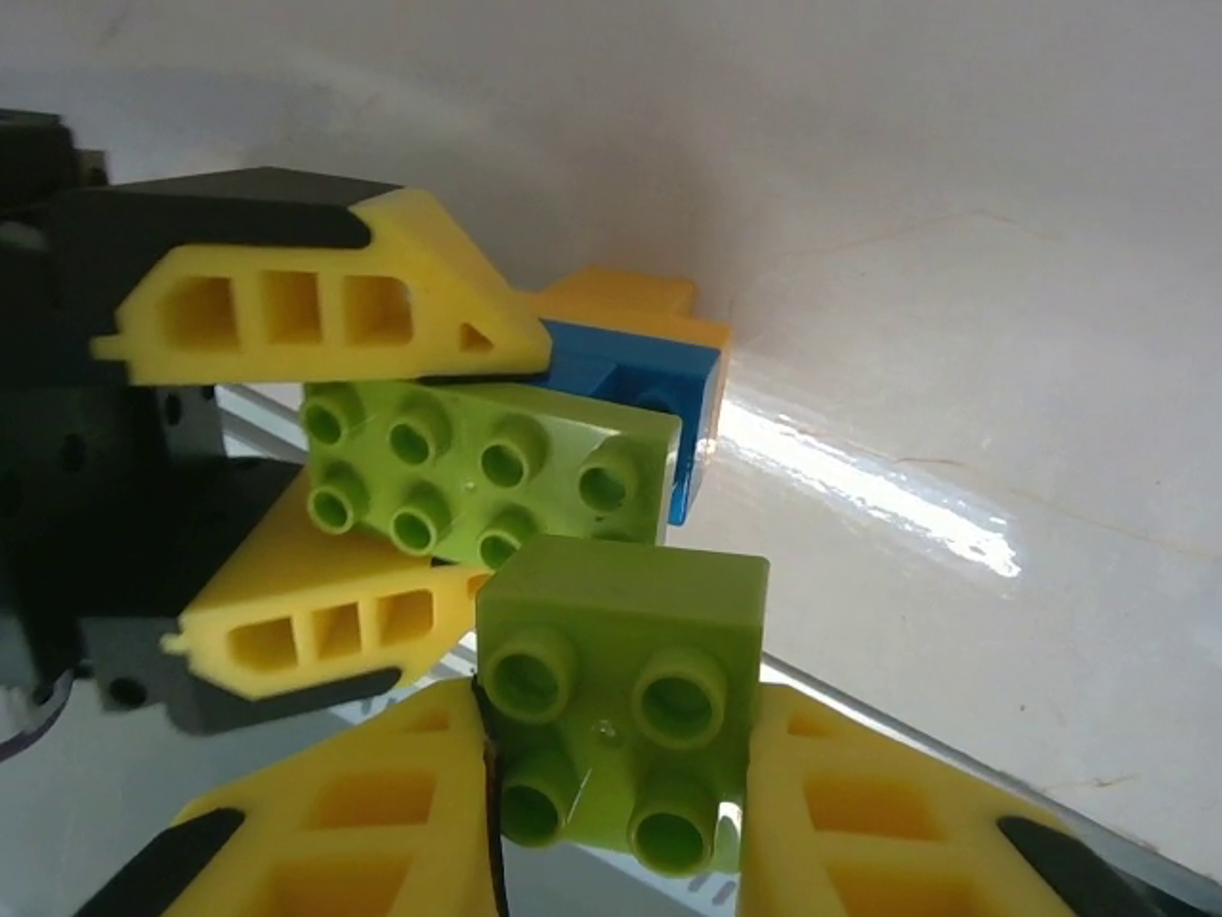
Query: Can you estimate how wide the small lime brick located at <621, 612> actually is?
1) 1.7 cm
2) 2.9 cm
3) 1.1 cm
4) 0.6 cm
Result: 2
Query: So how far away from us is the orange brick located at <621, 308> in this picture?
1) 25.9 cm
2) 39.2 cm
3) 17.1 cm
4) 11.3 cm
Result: 3
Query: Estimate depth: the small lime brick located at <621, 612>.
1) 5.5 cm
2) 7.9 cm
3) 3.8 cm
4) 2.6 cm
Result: 2
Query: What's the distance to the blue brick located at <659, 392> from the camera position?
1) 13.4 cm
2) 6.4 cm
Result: 1
